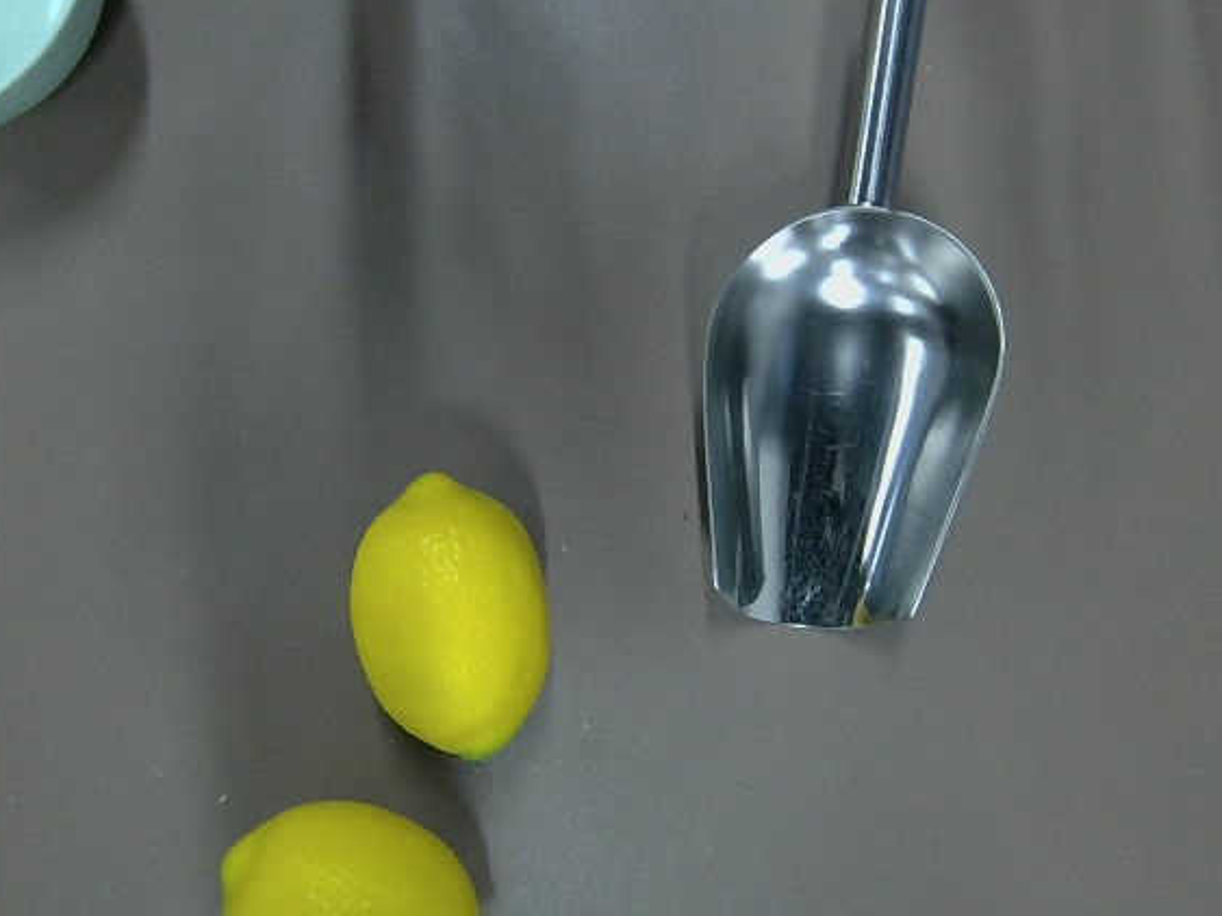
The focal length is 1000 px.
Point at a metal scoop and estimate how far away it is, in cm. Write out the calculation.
Location: (858, 335)
Endpoints: (764, 243), (1001, 322)
Size in pixels = sqrt((1001 - 764)^2 + (322 - 243)^2) = 250 px
Actual size ≈ 8.0 cm
Distance from the camera = focal length * actual size / size in pixels = 1000 * 8.0 / 250 = 32.0 cm
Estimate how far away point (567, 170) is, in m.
0.375
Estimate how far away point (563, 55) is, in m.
0.377
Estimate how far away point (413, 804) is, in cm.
36.2
